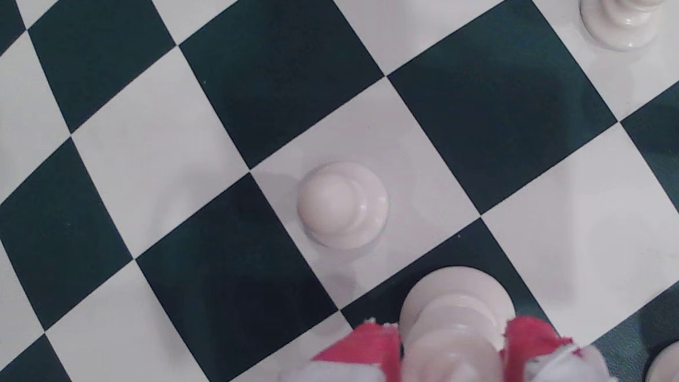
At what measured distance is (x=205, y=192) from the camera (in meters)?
0.164

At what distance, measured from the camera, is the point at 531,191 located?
0.151m

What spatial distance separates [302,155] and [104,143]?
0.053 m

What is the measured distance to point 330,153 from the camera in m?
0.159

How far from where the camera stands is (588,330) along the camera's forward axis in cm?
14.7

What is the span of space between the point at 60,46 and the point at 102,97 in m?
0.022

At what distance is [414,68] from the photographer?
156 mm

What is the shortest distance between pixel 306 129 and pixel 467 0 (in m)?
0.046

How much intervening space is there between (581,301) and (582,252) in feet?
0.036

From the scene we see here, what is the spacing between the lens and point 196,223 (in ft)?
0.538

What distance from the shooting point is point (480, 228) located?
0.500 ft

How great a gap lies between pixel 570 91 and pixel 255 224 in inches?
3.00

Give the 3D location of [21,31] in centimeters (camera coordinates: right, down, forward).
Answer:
(-9.3, -4.5, 17.7)

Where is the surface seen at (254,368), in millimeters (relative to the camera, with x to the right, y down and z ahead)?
(-20, 41, 160)

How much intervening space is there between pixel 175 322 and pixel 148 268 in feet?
0.048

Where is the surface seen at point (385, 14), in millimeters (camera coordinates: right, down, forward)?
(10, -40, 158)

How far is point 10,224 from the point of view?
175mm

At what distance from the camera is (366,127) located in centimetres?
15.8
